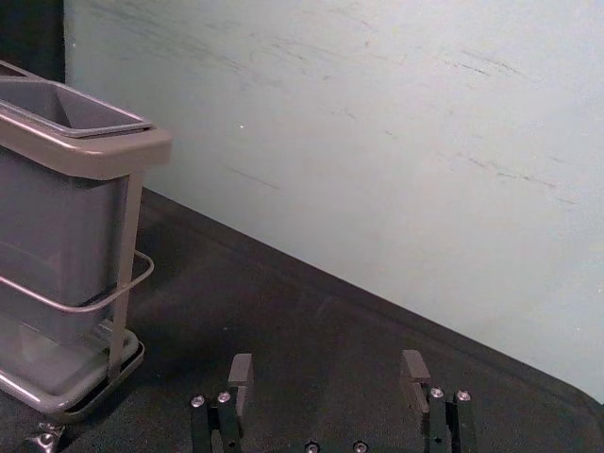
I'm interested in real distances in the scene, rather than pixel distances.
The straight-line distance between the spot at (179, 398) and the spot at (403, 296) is 561 millimetres.
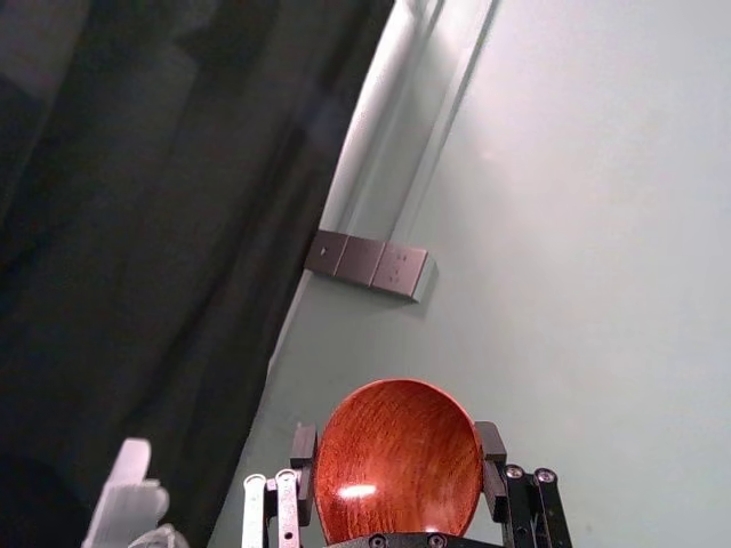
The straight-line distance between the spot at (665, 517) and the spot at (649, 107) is 581 millimetres.
